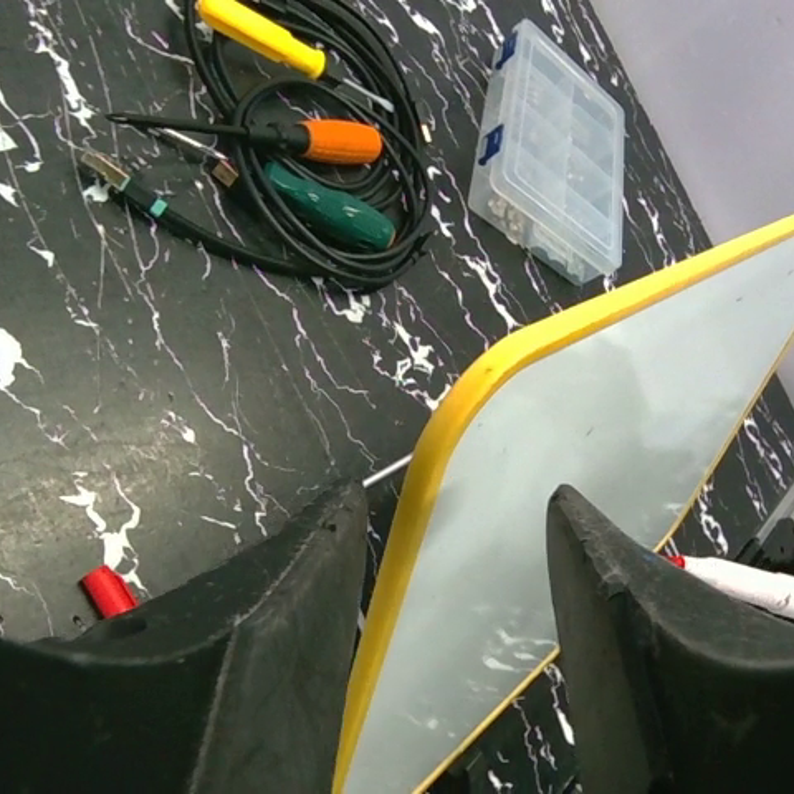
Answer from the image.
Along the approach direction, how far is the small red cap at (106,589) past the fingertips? For the fingertips to be even with the small red cap at (106,589), the arm must advance 1.9 in.
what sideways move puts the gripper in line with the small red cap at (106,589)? To be in line with the small red cap at (106,589), the fingertips should slide 5.8 in left.
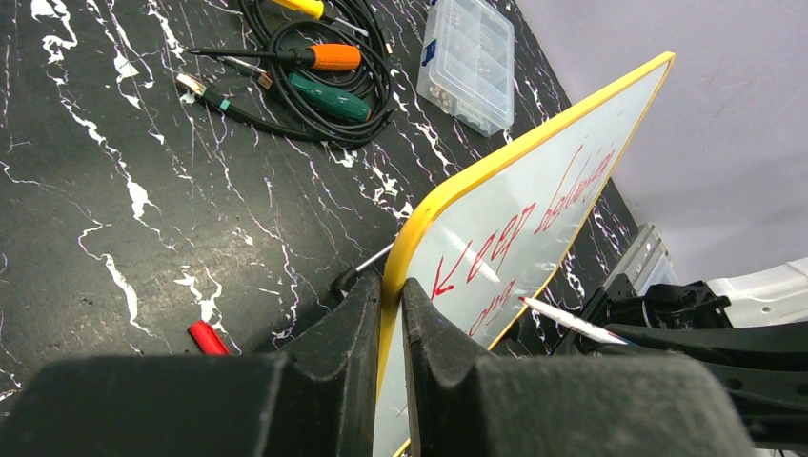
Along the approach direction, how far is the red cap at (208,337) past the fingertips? For the fingertips to be even with the red cap at (208,337), the arm must advance 1.8 in.
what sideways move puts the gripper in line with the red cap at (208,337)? To be in line with the red cap at (208,337), the fingertips should slide 5.2 in left.
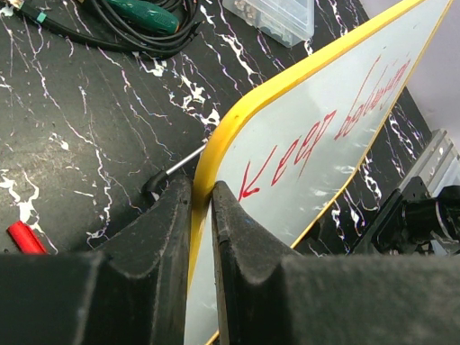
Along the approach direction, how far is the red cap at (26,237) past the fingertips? For the fingertips to be even with the red cap at (26,237), the arm must advance 1.9 in.
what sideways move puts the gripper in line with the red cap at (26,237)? To be in line with the red cap at (26,237), the fingertips should slide 5.2 in left.
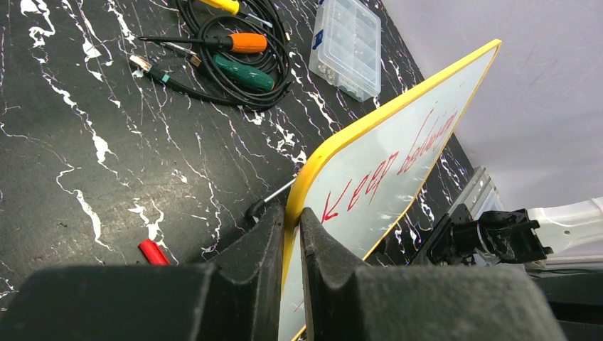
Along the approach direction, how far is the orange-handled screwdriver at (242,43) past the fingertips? For the fingertips to be even with the orange-handled screwdriver at (242,43), the arm must advance 12.5 in.
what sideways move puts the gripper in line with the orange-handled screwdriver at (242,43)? To be in line with the orange-handled screwdriver at (242,43), the fingertips should slide 2.7 in left.
